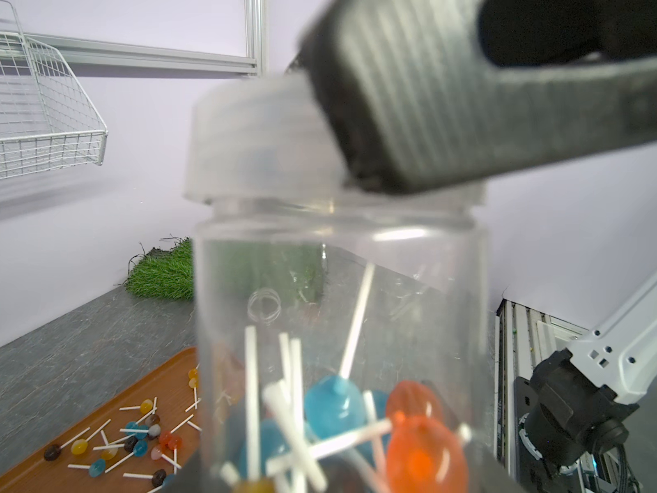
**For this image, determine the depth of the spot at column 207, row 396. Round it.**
8 cm

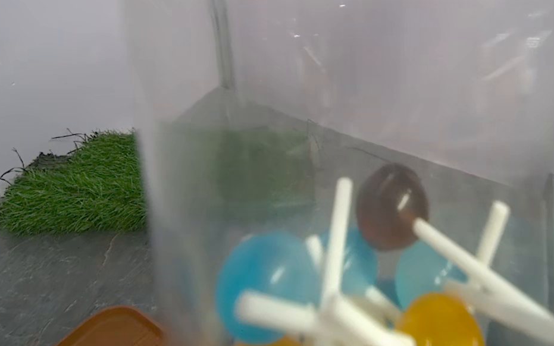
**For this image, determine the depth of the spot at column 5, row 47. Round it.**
59 cm

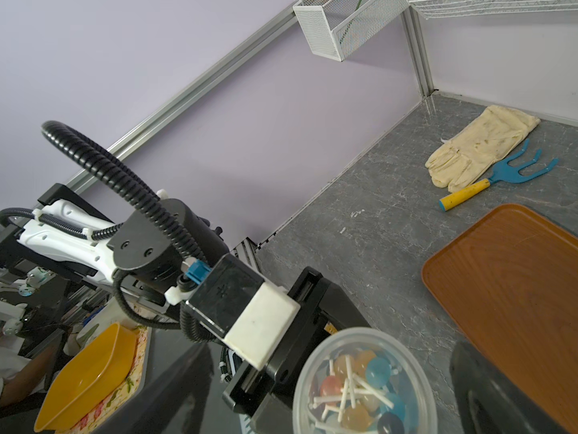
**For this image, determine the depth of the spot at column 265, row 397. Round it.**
18 cm

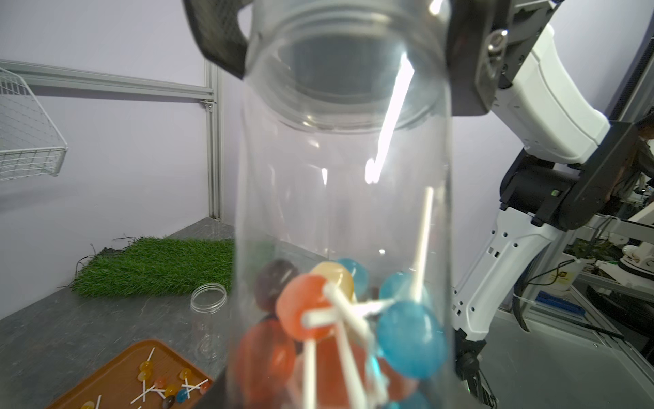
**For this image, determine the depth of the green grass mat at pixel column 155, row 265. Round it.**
51 cm

